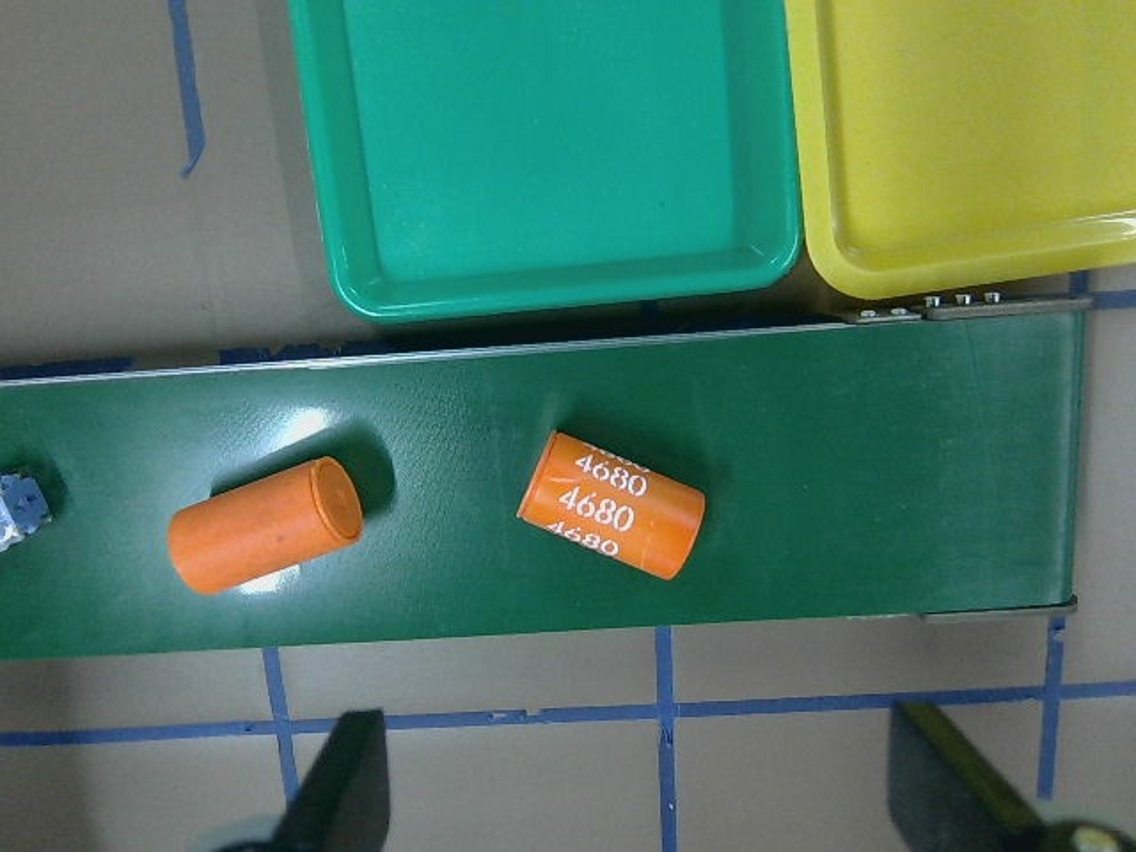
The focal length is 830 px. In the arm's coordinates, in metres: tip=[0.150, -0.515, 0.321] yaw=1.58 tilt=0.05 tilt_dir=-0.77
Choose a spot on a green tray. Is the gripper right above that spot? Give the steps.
Green tray: pixel (529, 155)
Where the gripper would land: (615, 475)
Offset right in the picture ~ -0.044 m
Offset up in the picture ~ 0.161 m
Picture right, in the arm's axes = (cos(yaw), sin(yaw)) = (cos(1.58), sin(1.58)) = (-0.009, 1.000)
Picture up, in the arm's axes = (-sin(yaw), cos(yaw)) = (-1.000, -0.009)
Move = offset right * picture right + offset up * picture up = -0.044 * (-0.009, 1.000) + 0.161 * (-1.000, -0.009) = (-0.161, -0.045) m
Target = tip + move = (0.150, -0.515) + (-0.161, -0.045) = (-0.011, -0.560) m
Length of the move = sqrt((-0.161)**2 + (-0.045)**2) = 0.167 m
Lined up (within 0.02 m)? 0.167 >= 0.02, so no
